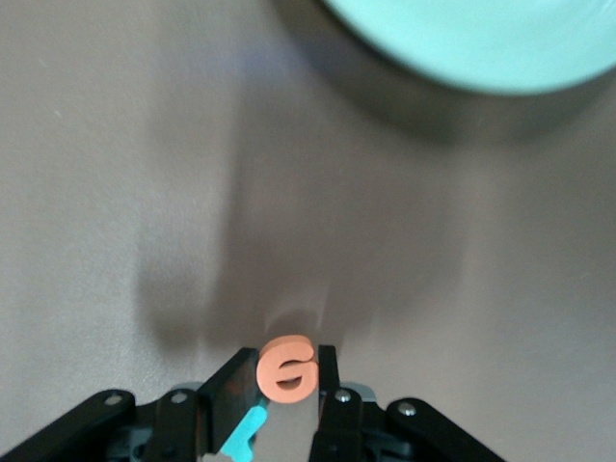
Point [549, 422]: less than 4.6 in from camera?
No
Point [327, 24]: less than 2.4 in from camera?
No
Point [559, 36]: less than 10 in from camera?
Yes
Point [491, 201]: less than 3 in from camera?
No
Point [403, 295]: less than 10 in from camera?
Yes
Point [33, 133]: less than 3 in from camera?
No
